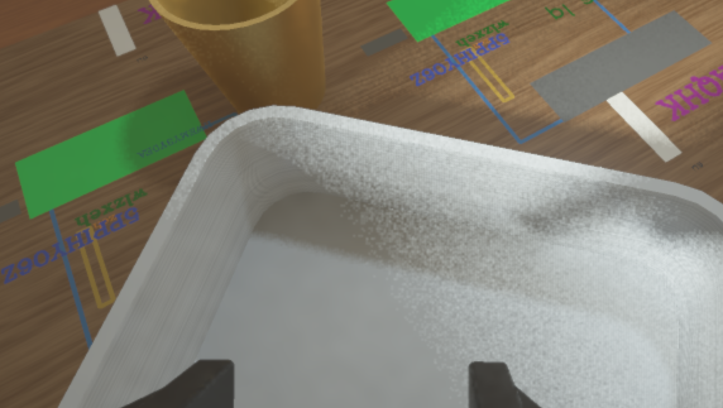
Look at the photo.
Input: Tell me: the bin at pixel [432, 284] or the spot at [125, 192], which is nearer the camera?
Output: For the bin at pixel [432, 284] versus the spot at [125, 192], closer to the camera is the bin at pixel [432, 284].
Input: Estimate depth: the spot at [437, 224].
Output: From where the picture was taken, the spot at [437, 224] is about 286 millimetres away.
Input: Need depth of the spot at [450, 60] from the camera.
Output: From where the picture was taken, the spot at [450, 60] is about 338 millimetres away.
